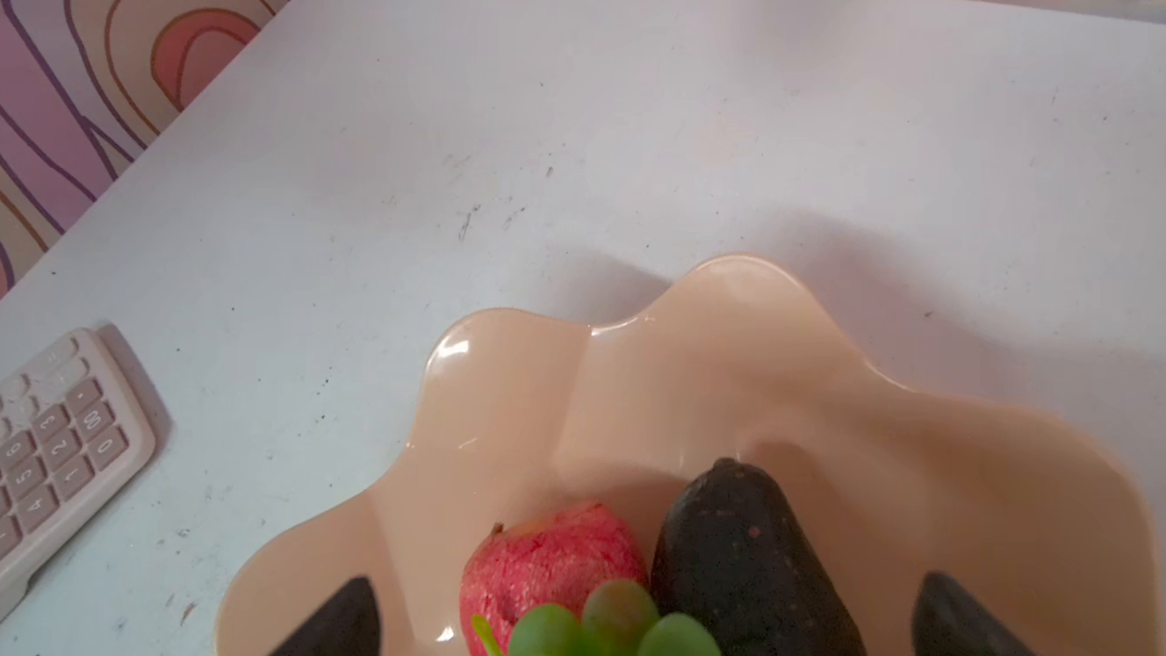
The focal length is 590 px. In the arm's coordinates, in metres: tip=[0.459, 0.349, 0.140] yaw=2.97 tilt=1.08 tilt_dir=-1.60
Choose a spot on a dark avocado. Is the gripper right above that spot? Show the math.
Dark avocado: at (759, 623)
Where the gripper would land: (687, 629)
Offset right in the picture ≈ 0.014 m
Offset up in the picture ≈ 0.003 m
Picture right, in the arm's axes = (cos(yaw), sin(yaw)) = (cos(2.97), sin(2.97)) = (-0.985, 0.171)
Picture up, in the arm's axes = (-sin(yaw), cos(yaw)) = (-0.171, -0.985)
Move = offset right · picture right + offset up · picture up = 0.014 · (-0.985, 0.171) + 0.003 · (-0.171, -0.985) = (-0.014, -0.001) m
Goal = tip + move = (0.459, 0.349) + (-0.014, -0.001) = (0.445, 0.348) m
Length of the move = √((-0.014)² + (-0.001)²) = 0.014 m
Lined up (within 0.02 m)? 0.014 < 0.02, so yes
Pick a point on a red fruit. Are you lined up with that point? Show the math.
Red fruit: at (549, 568)
Where the gripper would land: (687, 629)
Offset right in the picture ≈ -0.041 m
Offset up in the picture ≈ 0.016 m
Picture right, in the arm's axes = (cos(yaw), sin(yaw)) = (cos(2.97), sin(2.97)) = (-0.985, 0.171)
Picture up, in the arm's axes = (-sin(yaw), cos(yaw)) = (-0.171, -0.985)
Move = offset right · picture right + offset up · picture up = -0.041 · (-0.985, 0.171) + 0.016 · (-0.171, -0.985) = (0.038, -0.023) m
Goal = tip + move = (0.459, 0.349) + (0.038, -0.023) = (0.497, 0.326) m
Length of the move = √(0.038² + (-0.023)²) = 0.044 m
Lined up (within 0.02 m)? 0.044 ≥ 0.02, so no
